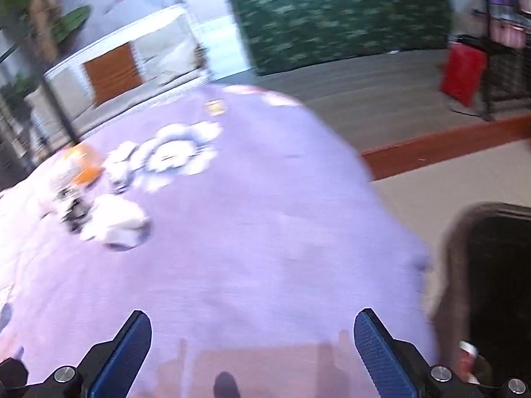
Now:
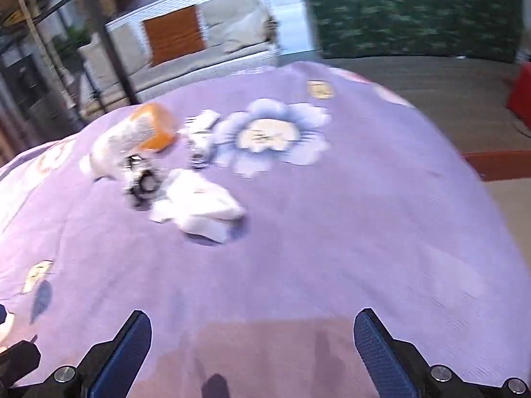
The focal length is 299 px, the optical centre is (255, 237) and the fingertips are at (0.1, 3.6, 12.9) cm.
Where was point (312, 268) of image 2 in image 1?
[194, 254]
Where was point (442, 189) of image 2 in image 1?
[305, 168]
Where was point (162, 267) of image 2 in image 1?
[89, 272]
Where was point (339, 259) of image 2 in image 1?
[216, 244]
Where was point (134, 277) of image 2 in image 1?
[69, 284]
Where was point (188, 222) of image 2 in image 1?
[106, 234]
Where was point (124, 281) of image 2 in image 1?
[62, 288]
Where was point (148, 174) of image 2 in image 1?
[78, 202]
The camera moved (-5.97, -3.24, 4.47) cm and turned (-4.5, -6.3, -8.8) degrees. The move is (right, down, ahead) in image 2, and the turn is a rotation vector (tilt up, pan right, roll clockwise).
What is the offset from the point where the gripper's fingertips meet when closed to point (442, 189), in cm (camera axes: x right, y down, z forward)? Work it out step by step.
Match in image 1: (305, 168)
Lens distortion: too large to triangulate
Depth ≈ 18.7 cm
Right of the camera ≈ 13.9 cm
Down from the camera ≈ -3.6 cm
From the fingertips = (right, down, depth) − fingertips = (13.9, -3.6, 18.7) − (0.1, 3.6, 12.9) = (13.8, -7.2, 5.8) cm
Between the fingers? no
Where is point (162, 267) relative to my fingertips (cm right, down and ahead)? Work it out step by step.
Match in image 1: (89, 272)
Lens distortion: large, but it has little effect on this depth
Corrected for the turn = (89, 272) rotated by (4.5, 6.3, 8.8) degrees = (129, 225)
Parallax in y = 225 − 267 = -42 px
Pixels from centre = 225 − 237 = -12 px
Depth = (focal length × move down − pixels from centre × move ahead) ÷ parallax = (299 × (-3.24) − (-12) × 4.47) ÷ (-42) = (-968.76 − (-53.64)) ÷ (-42) = -915.12 ÷ (-42) = 21.8 cm
Right of the camera ≈ -7.0 cm
Down from the camera ≈ 2.2 cm
From the fingertips = (right, down, depth) − fingertips = (-7.0, 2.2, 21.8) − (0.1, 3.6, 12.9) = (-7.1, -1.4, 8.9) cm
Between the fingers? no
